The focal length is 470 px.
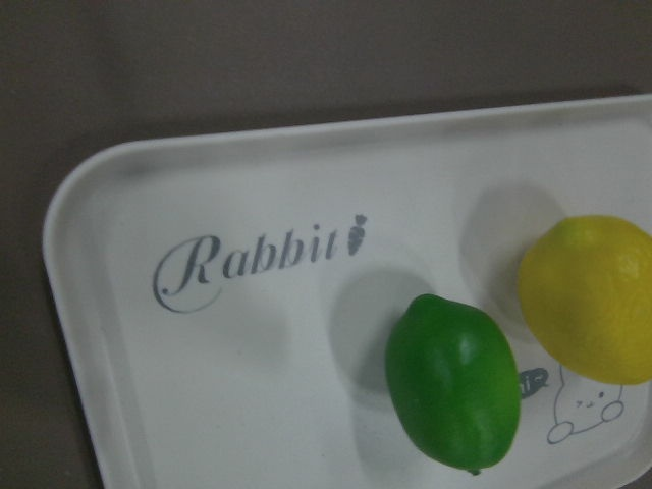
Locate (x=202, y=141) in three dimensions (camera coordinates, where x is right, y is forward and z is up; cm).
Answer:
(-4.2, 16.0, 3.6)

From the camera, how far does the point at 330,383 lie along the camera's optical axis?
20.8 centimetres

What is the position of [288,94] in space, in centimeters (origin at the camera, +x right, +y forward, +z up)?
(-1.4, 18.1, 5.8)

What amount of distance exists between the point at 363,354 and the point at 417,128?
0.327 ft

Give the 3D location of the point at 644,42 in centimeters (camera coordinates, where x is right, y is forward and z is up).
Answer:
(16.3, 24.1, 10.5)

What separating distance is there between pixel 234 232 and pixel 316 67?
71 millimetres

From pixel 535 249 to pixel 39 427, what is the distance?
214 mm

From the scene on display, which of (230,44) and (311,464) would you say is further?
(311,464)

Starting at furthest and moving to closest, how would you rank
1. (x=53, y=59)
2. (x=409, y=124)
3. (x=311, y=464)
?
(x=311, y=464) > (x=409, y=124) > (x=53, y=59)

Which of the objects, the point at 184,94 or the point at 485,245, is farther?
the point at 485,245

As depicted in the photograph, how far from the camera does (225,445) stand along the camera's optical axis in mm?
195

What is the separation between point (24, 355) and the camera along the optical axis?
0.534ft

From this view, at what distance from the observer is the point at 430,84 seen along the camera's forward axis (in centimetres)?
20.1

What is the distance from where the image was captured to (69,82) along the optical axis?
0.154m

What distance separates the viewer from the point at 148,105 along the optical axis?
16.4 centimetres

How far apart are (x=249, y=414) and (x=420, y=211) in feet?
0.371

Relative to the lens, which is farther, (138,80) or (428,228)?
(428,228)

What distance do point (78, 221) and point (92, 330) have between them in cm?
3.9

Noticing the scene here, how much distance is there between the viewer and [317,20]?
180 mm

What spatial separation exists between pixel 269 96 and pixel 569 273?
5.53 inches

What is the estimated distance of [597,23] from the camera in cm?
22.8

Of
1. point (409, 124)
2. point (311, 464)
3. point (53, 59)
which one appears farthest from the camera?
point (311, 464)

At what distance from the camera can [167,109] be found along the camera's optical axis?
16.6 centimetres
